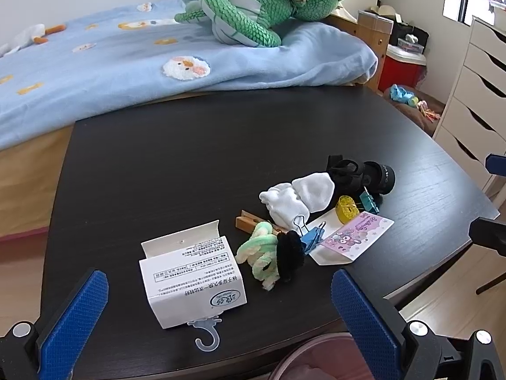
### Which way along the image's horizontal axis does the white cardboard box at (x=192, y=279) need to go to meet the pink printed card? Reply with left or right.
Right

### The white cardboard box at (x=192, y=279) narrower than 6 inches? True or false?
True

